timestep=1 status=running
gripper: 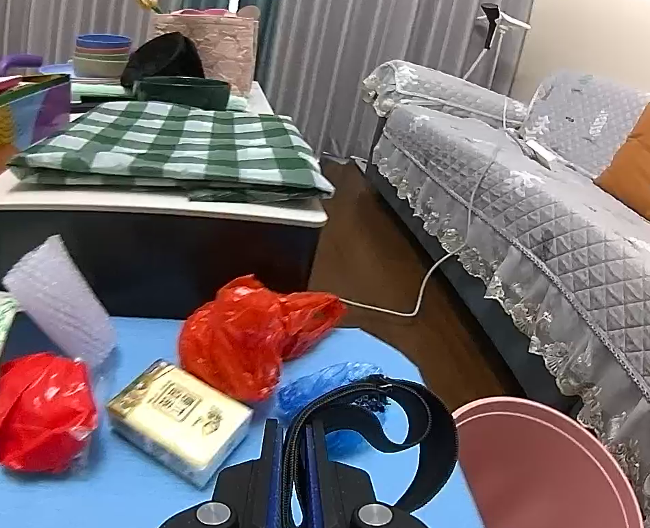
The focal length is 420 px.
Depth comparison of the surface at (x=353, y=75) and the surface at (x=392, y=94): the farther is the surface at (x=353, y=75).
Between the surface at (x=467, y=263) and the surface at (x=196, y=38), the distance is 78 centimetres.
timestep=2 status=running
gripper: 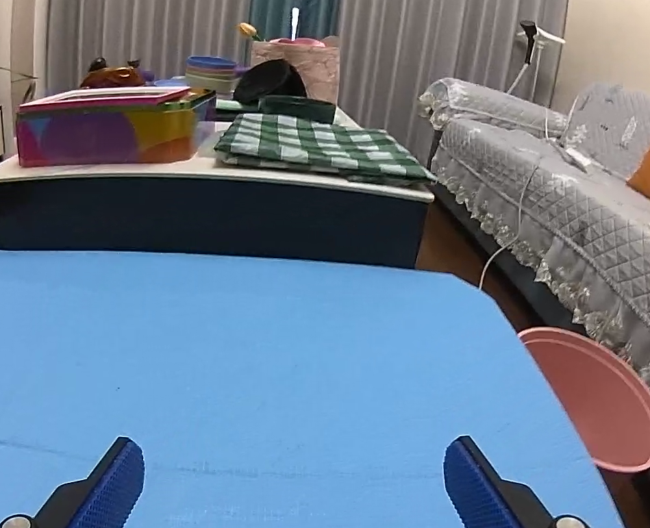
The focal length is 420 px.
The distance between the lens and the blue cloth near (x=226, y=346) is 35 centimetres.
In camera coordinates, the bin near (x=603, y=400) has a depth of 50 centimetres.
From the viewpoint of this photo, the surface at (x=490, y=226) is 129 centimetres away.
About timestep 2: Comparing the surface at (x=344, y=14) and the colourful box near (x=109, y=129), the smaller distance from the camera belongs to the colourful box near (x=109, y=129).
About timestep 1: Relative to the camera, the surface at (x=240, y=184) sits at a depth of 31 centimetres.
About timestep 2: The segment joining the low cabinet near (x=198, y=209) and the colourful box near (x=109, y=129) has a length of 15 centimetres.
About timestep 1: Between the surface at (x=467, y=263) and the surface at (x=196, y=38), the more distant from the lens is the surface at (x=467, y=263).
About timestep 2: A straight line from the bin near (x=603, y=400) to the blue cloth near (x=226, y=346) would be 53 centimetres long.
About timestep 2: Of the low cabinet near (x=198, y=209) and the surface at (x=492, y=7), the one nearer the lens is the low cabinet near (x=198, y=209).
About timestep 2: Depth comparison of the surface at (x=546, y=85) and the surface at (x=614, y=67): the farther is the surface at (x=546, y=85).
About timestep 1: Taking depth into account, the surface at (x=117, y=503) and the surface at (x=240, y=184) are 23 centimetres apart.
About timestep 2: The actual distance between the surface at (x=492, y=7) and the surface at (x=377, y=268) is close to 229 centimetres.
